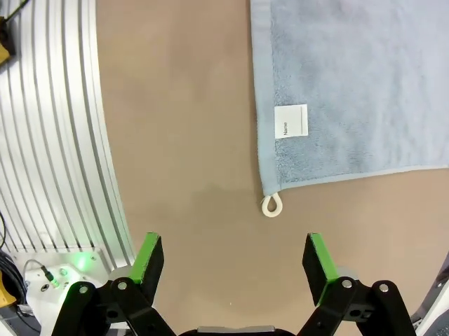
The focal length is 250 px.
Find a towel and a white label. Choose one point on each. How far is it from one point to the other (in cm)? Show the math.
Towel: at (356, 68), depth: about 22.3 cm
White label: at (290, 118), depth: about 23.4 cm
Difference in the image plane: about 9.2 cm
Depth difference = 23.4 - 22.3 = 1.1 cm
Distance = sqrt(difference in the image plane^2 + depth difference^2) = sqrt(9.2^2 + 1.1^2) = 9.3 cm
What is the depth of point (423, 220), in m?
0.319
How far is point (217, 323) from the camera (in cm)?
32.4
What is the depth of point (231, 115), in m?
0.226
